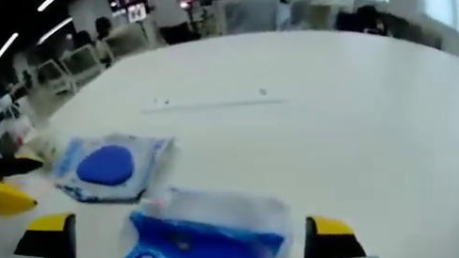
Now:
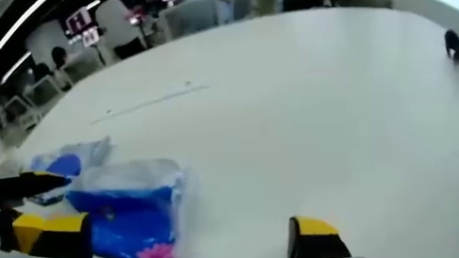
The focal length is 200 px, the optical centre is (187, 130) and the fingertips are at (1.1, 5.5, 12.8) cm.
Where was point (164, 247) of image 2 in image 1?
out of view
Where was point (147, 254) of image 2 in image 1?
out of view
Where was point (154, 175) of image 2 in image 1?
[257, 215]
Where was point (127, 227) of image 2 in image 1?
out of view
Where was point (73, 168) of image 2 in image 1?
[124, 165]
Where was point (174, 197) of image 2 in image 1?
[279, 244]
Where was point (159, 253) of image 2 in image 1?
out of view
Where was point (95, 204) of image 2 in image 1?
[167, 231]
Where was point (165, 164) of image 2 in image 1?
[270, 203]
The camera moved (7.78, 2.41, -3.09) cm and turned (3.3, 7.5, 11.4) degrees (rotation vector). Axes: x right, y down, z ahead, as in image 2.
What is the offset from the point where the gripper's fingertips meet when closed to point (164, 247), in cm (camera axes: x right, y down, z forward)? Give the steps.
In image 1: out of view, so can't triangulate
Depth by eye ≈ 14.0 cm
Right of the camera ≈ -1.8 cm
Down from the camera ≈ 9.4 cm
From the fingertips = (right, down, depth) − fingertips = (-1.8, 9.4, 14.0) − (1.1, 5.5, 12.8) = (-2.9, 3.9, 1.2) cm
If I closed now, would that point be between the fingertips? no
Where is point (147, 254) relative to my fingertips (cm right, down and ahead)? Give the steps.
In image 1: out of view, so can't triangulate
Depth by eye ≈ 14.0 cm
Right of the camera ≈ -3.3 cm
Down from the camera ≈ 10.3 cm
From the fingertips = (right, down, depth) − fingertips = (-3.3, 10.3, 14.0) − (1.1, 5.5, 12.8) = (-4.4, 4.8, 1.2) cm
If I closed now, would that point be between the fingertips? no
